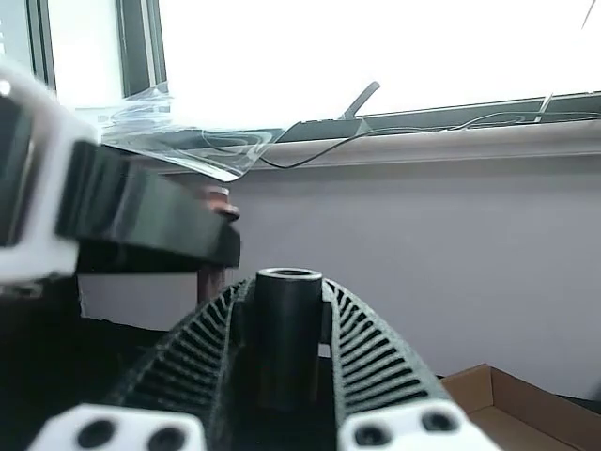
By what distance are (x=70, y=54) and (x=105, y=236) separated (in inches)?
26.76

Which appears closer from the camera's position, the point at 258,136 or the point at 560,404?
the point at 560,404

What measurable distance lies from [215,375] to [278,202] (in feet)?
1.49

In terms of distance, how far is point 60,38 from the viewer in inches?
25.53

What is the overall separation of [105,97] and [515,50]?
2.069ft

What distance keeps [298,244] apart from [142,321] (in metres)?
0.30

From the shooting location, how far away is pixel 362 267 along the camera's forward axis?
0.51m

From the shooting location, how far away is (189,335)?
10.2 centimetres

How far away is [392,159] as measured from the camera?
0.46 meters

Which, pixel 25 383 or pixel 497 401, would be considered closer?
pixel 497 401

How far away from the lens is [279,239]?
1.807 ft

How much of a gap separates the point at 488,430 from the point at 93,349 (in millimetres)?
512

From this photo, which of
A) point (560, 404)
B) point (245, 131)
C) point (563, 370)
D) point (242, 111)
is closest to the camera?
point (560, 404)

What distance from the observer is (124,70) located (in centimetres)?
73.3

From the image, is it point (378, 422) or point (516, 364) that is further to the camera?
point (516, 364)

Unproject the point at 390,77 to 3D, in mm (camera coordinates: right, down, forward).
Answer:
(144, -217, 654)

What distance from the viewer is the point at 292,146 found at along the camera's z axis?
494 mm

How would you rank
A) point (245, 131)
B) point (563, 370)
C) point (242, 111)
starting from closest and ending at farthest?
point (563, 370)
point (245, 131)
point (242, 111)

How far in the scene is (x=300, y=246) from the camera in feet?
1.77

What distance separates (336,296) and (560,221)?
15.17 inches

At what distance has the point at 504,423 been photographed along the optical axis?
0.39 meters

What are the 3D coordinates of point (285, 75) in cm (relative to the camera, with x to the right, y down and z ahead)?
(-1.8, -23.8, 70.8)

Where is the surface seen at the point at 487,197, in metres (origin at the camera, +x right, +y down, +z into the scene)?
(0.198, -0.022, 0.442)
